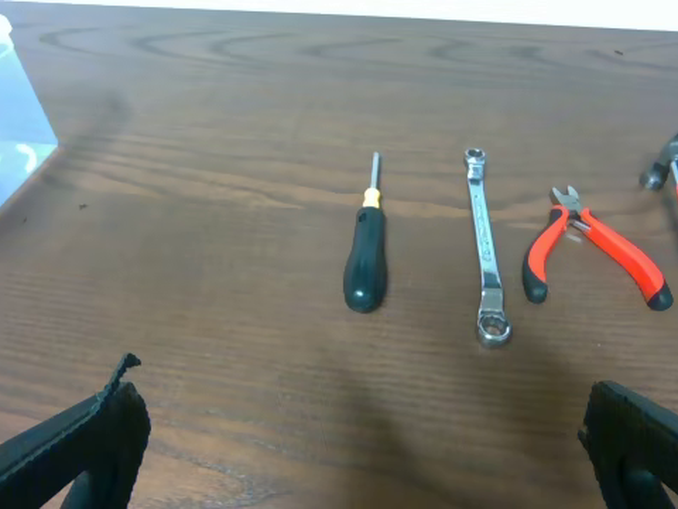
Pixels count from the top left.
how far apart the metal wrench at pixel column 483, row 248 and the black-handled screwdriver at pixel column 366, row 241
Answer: ~75 mm.
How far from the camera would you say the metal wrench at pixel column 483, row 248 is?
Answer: ~286 mm.
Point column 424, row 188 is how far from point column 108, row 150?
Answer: ~259 mm.
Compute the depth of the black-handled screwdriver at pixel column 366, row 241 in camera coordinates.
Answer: ~278 mm.
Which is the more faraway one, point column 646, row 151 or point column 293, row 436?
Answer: Point column 646, row 151.
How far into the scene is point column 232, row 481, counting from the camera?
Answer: ~208 mm.
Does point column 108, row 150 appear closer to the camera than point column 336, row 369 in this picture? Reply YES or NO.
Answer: NO.
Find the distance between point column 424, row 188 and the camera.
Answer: ~333 mm.
